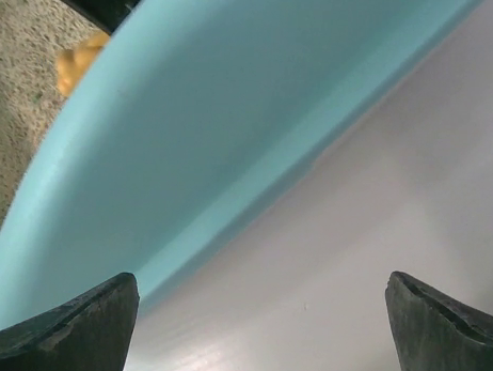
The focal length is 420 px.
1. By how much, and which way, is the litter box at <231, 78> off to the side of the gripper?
0.9 centimetres to the left
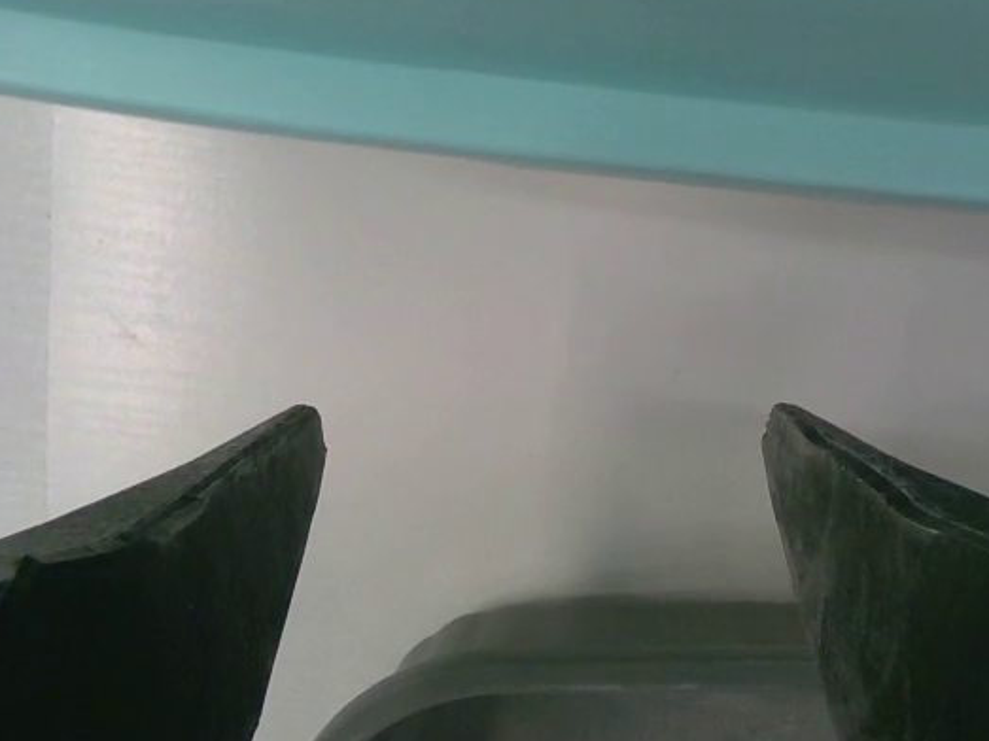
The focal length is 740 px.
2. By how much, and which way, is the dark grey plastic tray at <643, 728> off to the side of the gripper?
3.2 centimetres to the right
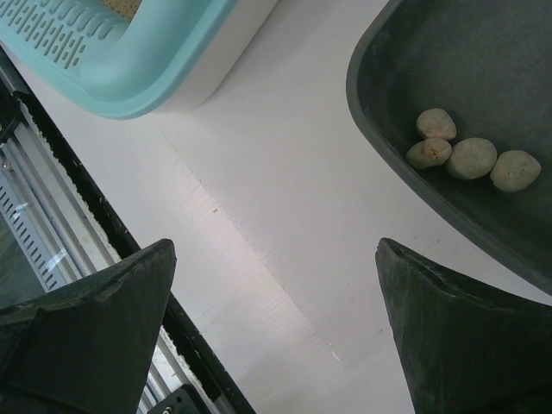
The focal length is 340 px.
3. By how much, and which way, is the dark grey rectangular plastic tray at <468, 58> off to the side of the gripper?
15.9 centimetres to the right
